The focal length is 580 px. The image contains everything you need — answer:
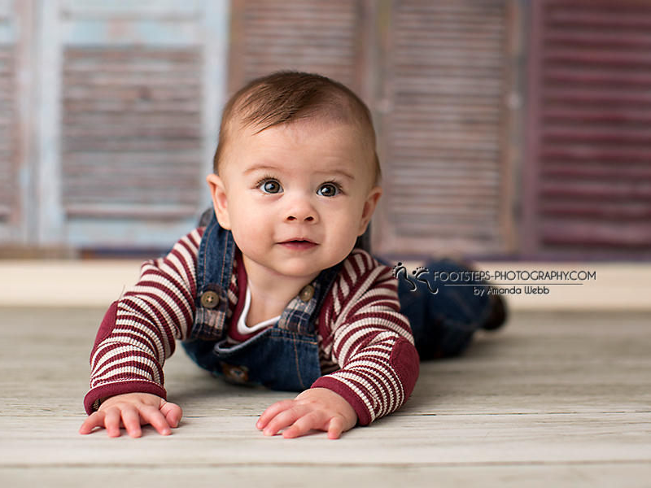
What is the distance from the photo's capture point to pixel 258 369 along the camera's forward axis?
763mm

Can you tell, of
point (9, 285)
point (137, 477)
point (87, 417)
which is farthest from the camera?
point (9, 285)

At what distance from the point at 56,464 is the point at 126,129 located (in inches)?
70.5

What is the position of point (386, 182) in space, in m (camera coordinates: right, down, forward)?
(0.23, -0.23, 2.17)

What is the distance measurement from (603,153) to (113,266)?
1799 millimetres

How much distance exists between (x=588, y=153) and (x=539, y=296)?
605mm

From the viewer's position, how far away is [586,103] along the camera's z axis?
2148 mm

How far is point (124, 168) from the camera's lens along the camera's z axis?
2.12 meters

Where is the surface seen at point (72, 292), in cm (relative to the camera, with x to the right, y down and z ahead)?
(-83, 16, 192)

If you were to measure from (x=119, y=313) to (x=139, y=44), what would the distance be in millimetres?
1692

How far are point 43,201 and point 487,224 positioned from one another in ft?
5.30

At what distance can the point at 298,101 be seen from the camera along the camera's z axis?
2.13 feet

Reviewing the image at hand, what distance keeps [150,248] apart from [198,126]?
1.56ft

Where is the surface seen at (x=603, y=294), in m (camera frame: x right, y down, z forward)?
(0.94, 0.17, 1.95)

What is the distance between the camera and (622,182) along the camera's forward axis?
2137 mm

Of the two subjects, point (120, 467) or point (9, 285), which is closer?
point (120, 467)

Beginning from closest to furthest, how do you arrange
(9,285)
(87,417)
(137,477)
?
(137,477), (87,417), (9,285)

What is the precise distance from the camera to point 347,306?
28.6 inches

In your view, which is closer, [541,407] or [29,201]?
[541,407]

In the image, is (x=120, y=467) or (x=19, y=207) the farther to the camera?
(x=19, y=207)

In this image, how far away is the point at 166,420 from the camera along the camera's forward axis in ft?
1.97

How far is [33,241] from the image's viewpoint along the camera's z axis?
6.80 ft

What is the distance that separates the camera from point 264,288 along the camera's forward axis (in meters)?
0.74
